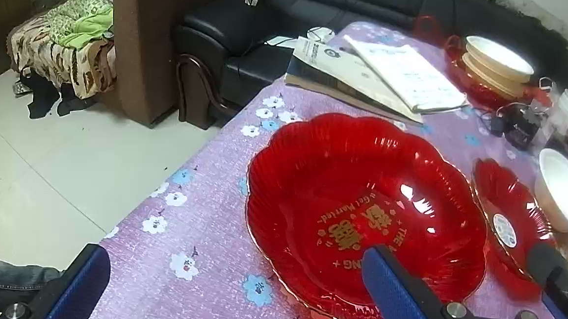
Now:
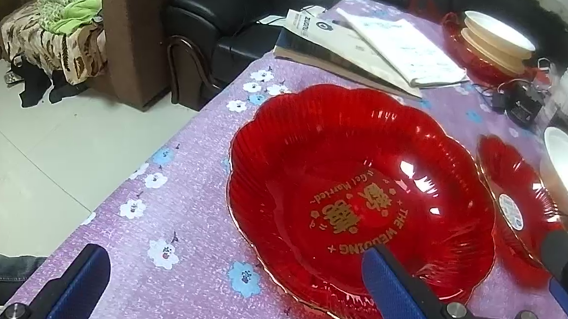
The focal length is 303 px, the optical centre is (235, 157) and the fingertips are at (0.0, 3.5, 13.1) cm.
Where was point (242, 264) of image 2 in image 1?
[256, 276]
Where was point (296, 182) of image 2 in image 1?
[305, 203]
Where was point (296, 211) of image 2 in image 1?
[305, 230]
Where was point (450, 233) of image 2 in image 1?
[445, 250]
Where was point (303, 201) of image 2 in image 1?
[311, 221]
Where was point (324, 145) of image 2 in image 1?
[331, 169]
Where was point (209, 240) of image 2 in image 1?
[226, 254]
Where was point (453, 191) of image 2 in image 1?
[448, 212]
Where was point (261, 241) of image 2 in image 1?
[275, 256]
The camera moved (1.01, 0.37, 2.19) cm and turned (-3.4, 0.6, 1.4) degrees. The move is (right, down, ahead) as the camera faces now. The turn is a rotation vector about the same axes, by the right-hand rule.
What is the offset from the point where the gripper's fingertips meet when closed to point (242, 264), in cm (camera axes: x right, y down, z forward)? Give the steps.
Match in image 1: (256, 276)
Lens distortion: small
With the camera's turn undone = (256, 276) rotated by (3.4, -0.6, -1.4) degrees = (255, 255)
Shift in x = 255 - 242 = 13 px
Pixels from centre = 255 - 235 = 20 px
Depth = (focal length * move right - pixels from centre * move ahead) / shift = (303 * 1.01 - 20 * 2.19) / 13 = (306.03 - 43.8) / 13 = 262.23 / 13 = 20.2 cm
Right of the camera ≈ 0.5 cm
Down from the camera ≈ 7.5 cm
Offset = (right, down, depth) - fingertips = (0.5, 7.5, 20.2) - (0.0, 3.5, 13.1) = (0.5, 4.0, 7.1) cm
Would the fingertips close on that exact spot? no
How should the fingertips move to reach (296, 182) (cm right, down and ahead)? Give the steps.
Match in image 1: (305, 203)
Lens distortion: small
With the camera's turn undone = (305, 203) rotated by (3.4, -0.6, -1.4) degrees = (302, 183)
Shift in x = 302 - 296 = 6 px, too small to triangulate
Depth by eye ≈ 23.0 cm
Right of the camera = (x - centre x) * depth / focal length = (296 - 235) * 23.0 / 303 = 4.6 cm
Down from the camera = (y - centre y) * depth / focal length = (182 - 157) * 23.0 / 303 = 1.9 cm
Offset = (right, down, depth) - fingertips = (4.6, 1.9, 23.0) - (0.0, 3.5, 13.1) = (4.6, -1.6, 9.9) cm
Would the fingertips close on that exact spot? no
